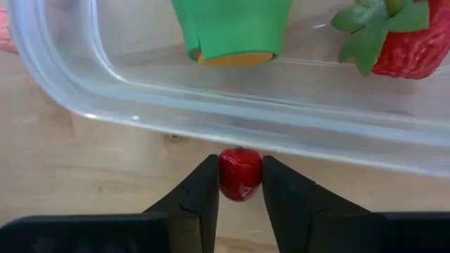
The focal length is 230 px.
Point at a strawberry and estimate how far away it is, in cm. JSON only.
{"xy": [412, 42], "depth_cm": 8.4}
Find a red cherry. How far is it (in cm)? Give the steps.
Position in the image: (240, 174)
Opposite edges: (240, 147), (240, 202)
Span in pixels = 202 - 147 = 55 px
Actual span ≈ 2.5 cm
Distance = focal length × actual span / span in pixels = 230 × 2.5 / 55 = 10.5 cm
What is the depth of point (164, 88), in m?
0.130
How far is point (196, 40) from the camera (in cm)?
7.3
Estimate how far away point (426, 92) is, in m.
0.101
